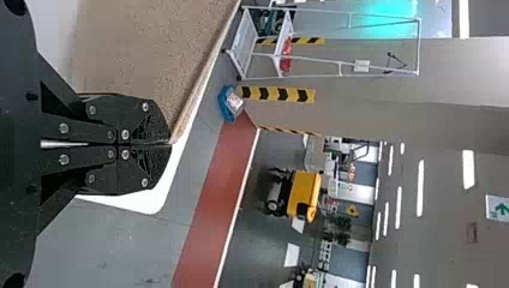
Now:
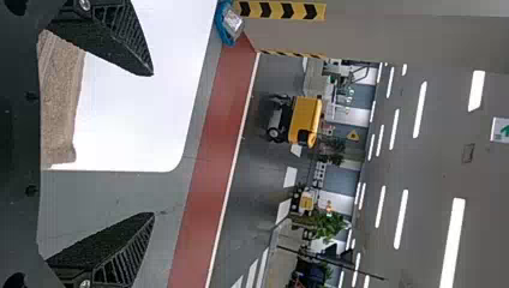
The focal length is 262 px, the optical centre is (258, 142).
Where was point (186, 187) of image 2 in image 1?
[177, 257]
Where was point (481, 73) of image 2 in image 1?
[470, 153]
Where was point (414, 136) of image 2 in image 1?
[418, 214]
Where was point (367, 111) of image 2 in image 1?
[371, 188]
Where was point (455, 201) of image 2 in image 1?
[468, 286]
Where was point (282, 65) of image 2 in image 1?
[283, 141]
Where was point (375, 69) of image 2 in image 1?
[375, 147]
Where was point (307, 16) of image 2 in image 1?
[300, 99]
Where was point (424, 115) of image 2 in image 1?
[425, 193]
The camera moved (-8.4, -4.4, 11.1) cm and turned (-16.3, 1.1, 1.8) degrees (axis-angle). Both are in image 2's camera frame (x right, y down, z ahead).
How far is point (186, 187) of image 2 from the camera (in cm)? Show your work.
In image 1: (177, 257)
Lens distortion: small
With the camera's turn undone = (177, 257) rotated by (16.3, -1.1, -1.8) degrees = (180, 179)
Disparity in y = 179 - 187 = -8 px, too small to triangulate
Depth by eye ~ 210.8 cm
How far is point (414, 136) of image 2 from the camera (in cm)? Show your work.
In image 1: (418, 214)
Lens distortion: small
With the camera's turn undone = (418, 214) rotated by (16.3, -1.1, -1.8) degrees = (407, 133)
Disparity in x = 407 - 414 = -7 px, too small to triangulate
Depth by eye ~ 579.5 cm
